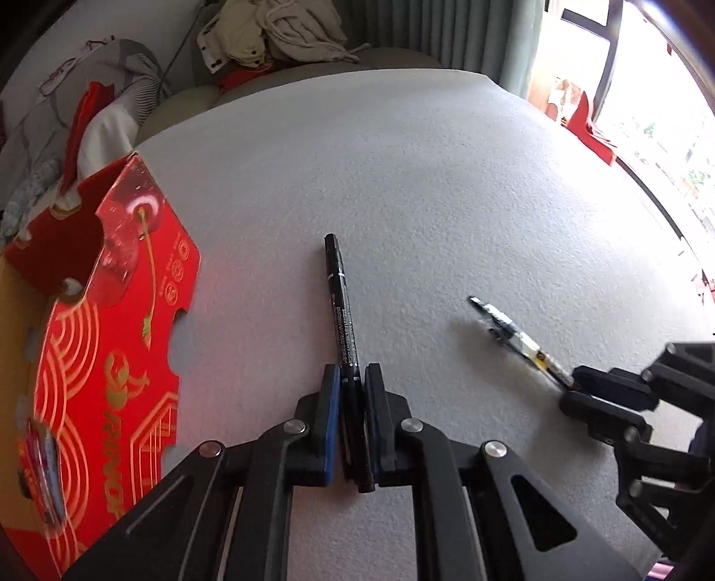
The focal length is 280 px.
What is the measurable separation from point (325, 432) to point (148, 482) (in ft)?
0.293

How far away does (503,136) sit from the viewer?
0.762 feet

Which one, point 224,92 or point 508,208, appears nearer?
point 508,208

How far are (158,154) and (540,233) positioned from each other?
438 mm

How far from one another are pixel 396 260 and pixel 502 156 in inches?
7.23

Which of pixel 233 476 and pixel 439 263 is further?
pixel 439 263

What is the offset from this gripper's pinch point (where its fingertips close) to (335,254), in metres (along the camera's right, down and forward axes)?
(-0.008, -0.064, 0.022)

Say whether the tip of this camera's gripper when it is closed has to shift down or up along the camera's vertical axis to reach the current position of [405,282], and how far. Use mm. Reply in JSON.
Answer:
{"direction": "up", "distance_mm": 48}

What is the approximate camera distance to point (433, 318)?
0.138 metres

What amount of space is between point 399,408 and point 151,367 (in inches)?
4.37

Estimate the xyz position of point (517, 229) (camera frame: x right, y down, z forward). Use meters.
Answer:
(0.121, -0.056, 0.167)

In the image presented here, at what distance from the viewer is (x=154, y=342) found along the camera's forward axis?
106 millimetres

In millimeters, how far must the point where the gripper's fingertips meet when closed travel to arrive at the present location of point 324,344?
20

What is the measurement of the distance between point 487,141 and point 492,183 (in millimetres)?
84

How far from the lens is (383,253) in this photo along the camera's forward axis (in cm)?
15.9

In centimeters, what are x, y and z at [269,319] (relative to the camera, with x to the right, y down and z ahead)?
(-4.3, 0.7, 14.2)

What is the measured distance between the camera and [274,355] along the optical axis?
0.435 feet

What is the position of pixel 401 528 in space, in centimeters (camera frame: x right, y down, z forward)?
(2.3, 9.9, 9.1)

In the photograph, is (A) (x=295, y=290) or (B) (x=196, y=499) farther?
(A) (x=295, y=290)

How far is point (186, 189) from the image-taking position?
8.12 inches

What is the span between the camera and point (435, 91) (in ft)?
0.961

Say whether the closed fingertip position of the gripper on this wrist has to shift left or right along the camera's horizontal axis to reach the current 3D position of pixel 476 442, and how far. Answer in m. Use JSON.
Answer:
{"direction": "right", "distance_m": 0.060}

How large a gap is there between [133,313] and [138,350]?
0.053 feet

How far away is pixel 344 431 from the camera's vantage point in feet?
0.359

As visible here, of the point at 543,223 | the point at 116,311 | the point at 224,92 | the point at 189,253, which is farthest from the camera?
the point at 224,92

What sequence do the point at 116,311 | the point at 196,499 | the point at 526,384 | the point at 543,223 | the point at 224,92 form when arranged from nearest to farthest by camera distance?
the point at 196,499 → the point at 116,311 → the point at 526,384 → the point at 543,223 → the point at 224,92

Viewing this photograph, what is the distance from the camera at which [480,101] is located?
0.286 meters
